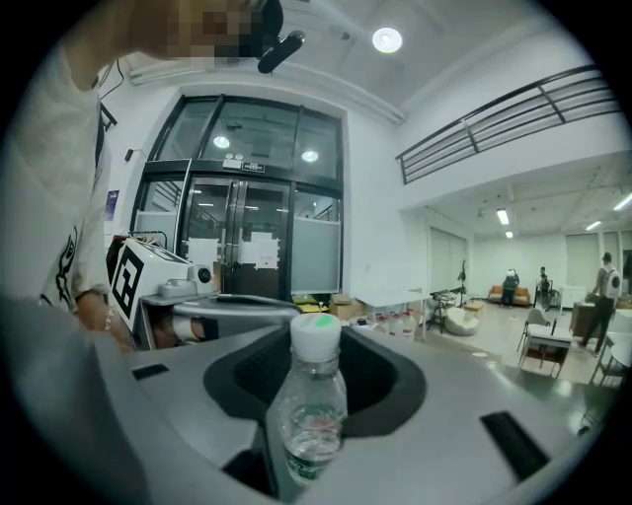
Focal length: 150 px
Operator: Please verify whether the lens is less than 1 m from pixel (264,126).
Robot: no
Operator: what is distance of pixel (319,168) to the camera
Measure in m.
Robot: 2.59 m, roughly.
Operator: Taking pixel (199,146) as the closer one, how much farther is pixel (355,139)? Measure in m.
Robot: by 0.76 m
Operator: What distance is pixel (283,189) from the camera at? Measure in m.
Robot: I'd say 2.29 m.
